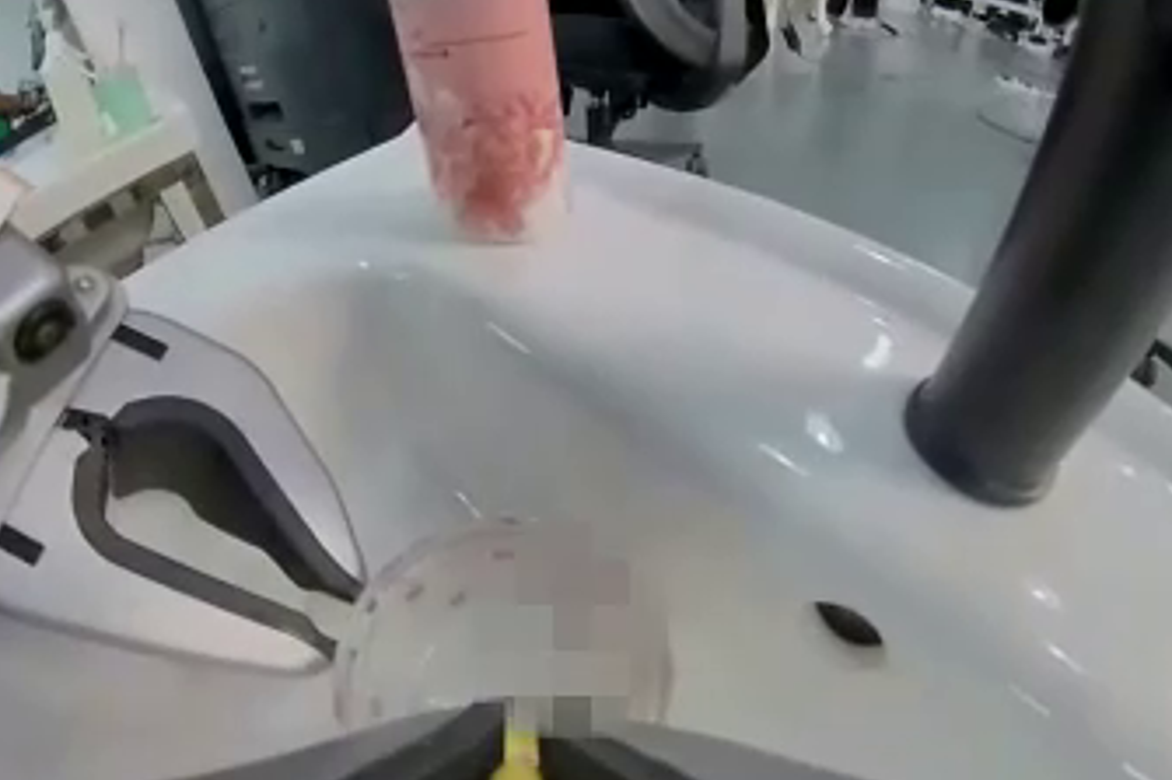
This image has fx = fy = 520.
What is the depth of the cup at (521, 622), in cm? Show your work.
True span ≈ 9.5 cm
Opposite edges: (355, 622), (662, 622)
Apparent span = 662 − 355 = 307 px
Depth = focal length × true span / apparent span = 520 × 9.5 / 307 = 16.1 cm
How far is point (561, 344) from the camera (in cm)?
17.0
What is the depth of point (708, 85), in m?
0.713
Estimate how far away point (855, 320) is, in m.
0.151
